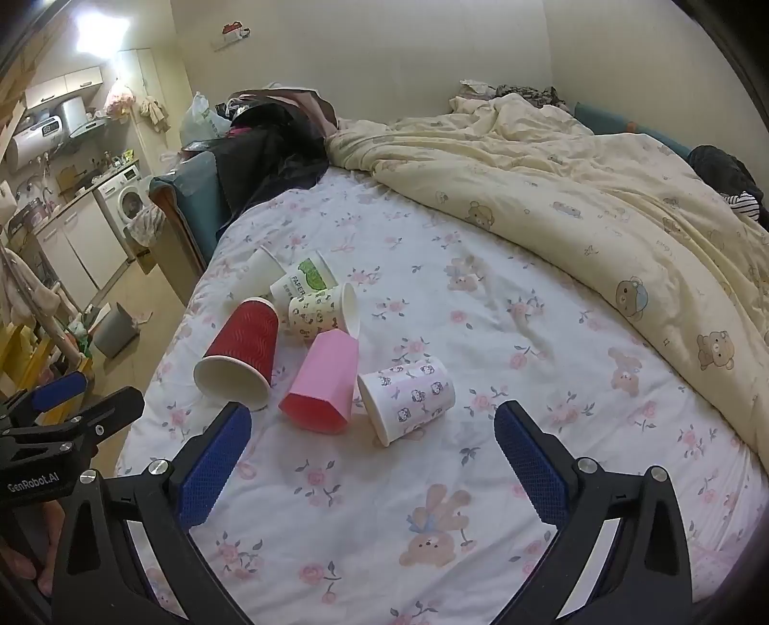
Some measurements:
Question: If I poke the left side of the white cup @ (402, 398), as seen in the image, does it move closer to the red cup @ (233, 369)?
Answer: no

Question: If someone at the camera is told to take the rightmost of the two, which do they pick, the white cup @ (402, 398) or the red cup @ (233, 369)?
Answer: the white cup

